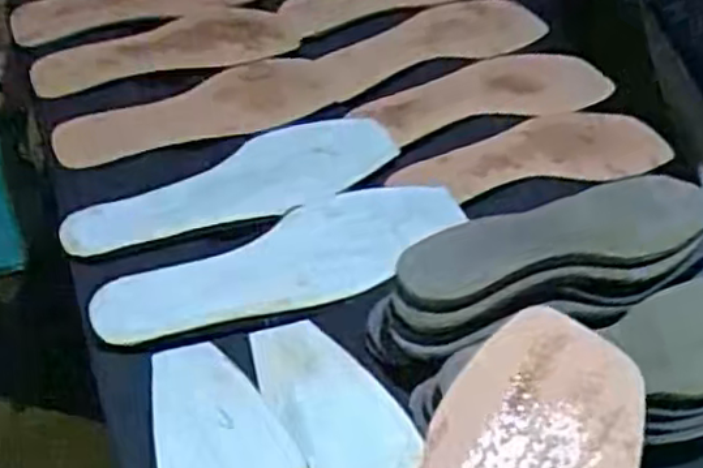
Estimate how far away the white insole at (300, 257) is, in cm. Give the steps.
Edge pixels: (91, 326), (463, 210)
Real size ≈ 28.0 cm
Size in pixels = √((463 − 91)² + (326 − 210)²) = 390 px
Focal length ≈ 800 px
Depth = focal length × real size / size in pixels = 800 × 28.0 / 390 = 57.4 cm
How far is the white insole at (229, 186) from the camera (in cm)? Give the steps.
Edge pixels: (66, 253), (388, 130)
Real size ≈ 26.7 cm
Size in pixels = √((388 − 66)² + (253 − 130)²) = 345 px
Depth = focal length × real size / size in pixels = 800 × 26.7 / 345 = 61.9 cm
